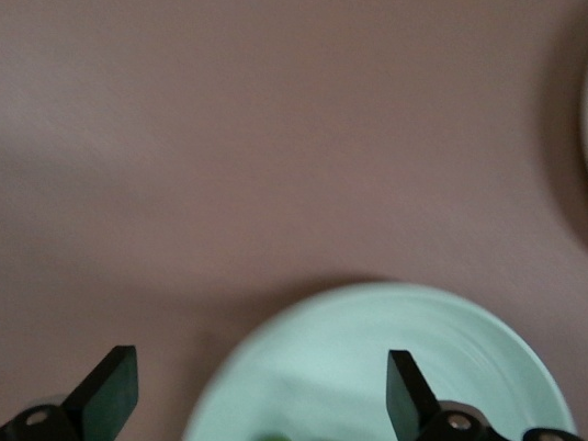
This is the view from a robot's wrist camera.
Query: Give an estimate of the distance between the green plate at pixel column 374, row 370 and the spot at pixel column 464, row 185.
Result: 11.2 cm
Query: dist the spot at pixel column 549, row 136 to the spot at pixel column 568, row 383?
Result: 14.1 cm
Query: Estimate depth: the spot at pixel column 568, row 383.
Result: 24.5 cm
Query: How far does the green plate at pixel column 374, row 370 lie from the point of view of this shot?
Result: 22.5 cm
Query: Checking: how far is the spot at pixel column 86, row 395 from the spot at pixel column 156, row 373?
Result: 10.8 cm
